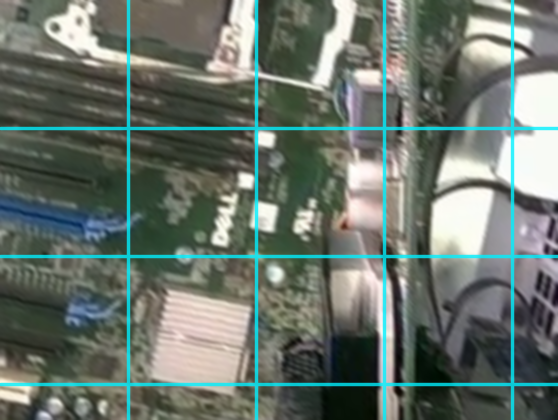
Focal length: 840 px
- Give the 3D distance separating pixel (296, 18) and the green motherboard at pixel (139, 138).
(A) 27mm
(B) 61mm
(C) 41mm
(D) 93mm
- (D) 93mm
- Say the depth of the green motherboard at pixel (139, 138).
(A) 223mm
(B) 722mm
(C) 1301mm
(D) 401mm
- (D) 401mm
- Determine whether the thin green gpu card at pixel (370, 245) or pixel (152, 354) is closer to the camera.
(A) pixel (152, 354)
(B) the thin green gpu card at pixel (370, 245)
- (B) the thin green gpu card at pixel (370, 245)
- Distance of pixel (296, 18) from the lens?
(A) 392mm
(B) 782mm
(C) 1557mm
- (A) 392mm
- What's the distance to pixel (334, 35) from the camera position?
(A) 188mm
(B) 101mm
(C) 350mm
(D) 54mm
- (C) 350mm
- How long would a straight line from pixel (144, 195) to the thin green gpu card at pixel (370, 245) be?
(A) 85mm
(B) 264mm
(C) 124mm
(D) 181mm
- (B) 264mm
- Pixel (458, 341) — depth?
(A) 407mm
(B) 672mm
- (A) 407mm
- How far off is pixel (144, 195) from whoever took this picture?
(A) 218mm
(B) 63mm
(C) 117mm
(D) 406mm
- (D) 406mm
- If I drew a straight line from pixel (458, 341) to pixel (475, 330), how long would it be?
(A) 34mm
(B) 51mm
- (B) 51mm
